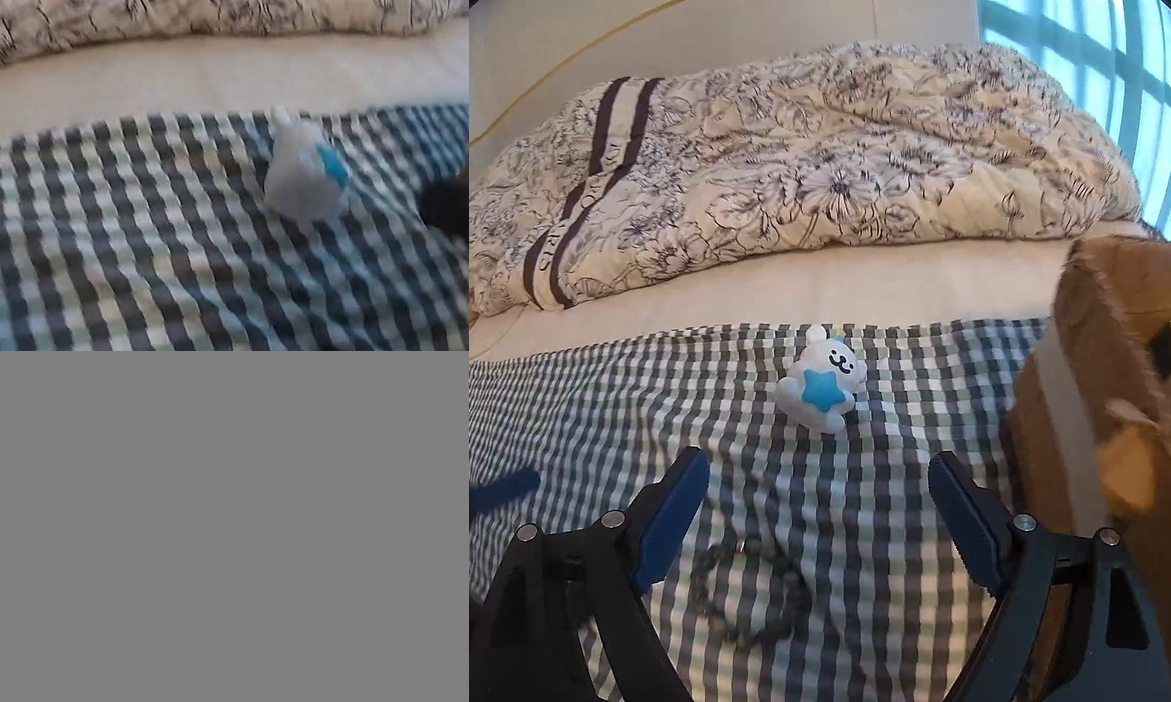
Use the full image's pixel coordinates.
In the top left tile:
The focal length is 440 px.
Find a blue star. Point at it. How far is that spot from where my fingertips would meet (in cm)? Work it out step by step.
Where the fingertips would meet: pixel (186, 343), depth ≈ 13.1 cm
Blue star: pixel (305, 176), depth ≈ 23.0 cm
Ahead = object depth − fingertip depth = 23.0 − 13.1 = 9.9 cm
Right of the fingertips ≈ 6.4 cm
Down from the fingertips ≈ -6.4 cm
Straight-line distance = √(ahead² + right² + down²) = √(9.9² + 6.4² + (-6.4)²) = 13.4 cm
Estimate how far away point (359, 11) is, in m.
0.394
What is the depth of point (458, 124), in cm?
33.8
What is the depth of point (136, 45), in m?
0.375
